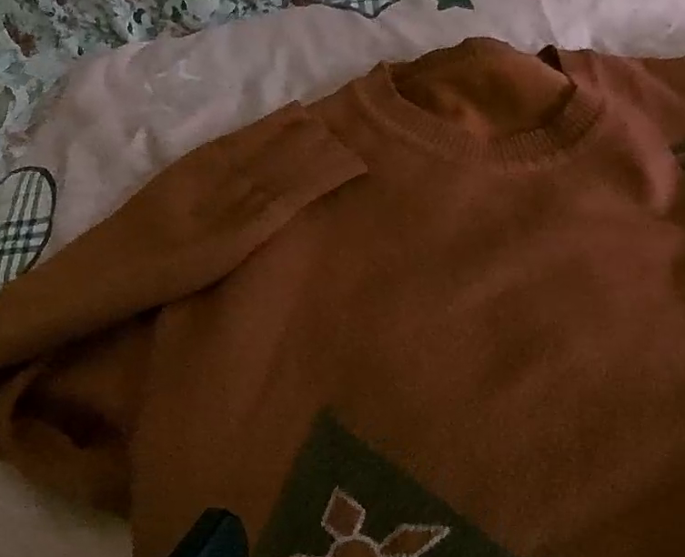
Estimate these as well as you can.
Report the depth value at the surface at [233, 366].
It's about 0.257 m away.

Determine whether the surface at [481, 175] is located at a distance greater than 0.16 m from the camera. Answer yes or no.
Yes.

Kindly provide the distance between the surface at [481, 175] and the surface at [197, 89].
Close to 0.245 m.

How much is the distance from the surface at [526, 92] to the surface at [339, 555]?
Best guess: 0.289 m.

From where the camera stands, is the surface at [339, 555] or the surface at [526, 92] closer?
Going with the surface at [339, 555].

